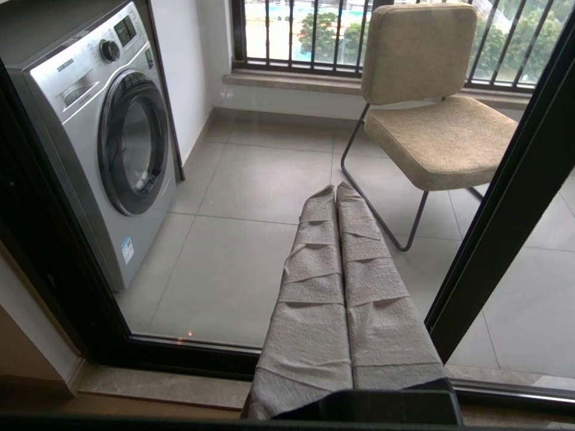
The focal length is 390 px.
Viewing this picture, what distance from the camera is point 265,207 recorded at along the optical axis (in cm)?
169.8

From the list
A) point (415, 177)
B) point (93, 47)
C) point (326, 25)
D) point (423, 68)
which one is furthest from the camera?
point (326, 25)

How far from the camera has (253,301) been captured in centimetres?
136.2

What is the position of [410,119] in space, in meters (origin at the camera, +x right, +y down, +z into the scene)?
(0.524, -0.408, 1.621)

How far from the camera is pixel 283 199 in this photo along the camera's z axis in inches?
69.46

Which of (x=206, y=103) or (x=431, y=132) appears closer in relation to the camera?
(x=431, y=132)

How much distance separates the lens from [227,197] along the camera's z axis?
5.801ft

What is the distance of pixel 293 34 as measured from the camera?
79.27 inches

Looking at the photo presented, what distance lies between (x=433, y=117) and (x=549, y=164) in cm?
115.3

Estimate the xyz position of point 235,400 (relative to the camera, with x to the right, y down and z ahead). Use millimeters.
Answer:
(-151, 533, 1094)

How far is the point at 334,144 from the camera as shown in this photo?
2083 mm

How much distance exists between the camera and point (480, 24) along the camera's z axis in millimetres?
1854

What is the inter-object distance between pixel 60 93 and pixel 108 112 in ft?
0.598

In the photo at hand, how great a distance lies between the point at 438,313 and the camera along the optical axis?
83.8 cm

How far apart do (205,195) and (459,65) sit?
128.4 centimetres

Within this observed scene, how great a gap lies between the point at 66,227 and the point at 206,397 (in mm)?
612

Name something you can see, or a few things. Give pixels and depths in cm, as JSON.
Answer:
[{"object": "silver front-loading washing machine", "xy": [109, 131], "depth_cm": 111.3}]

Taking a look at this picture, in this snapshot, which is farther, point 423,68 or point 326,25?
point 326,25
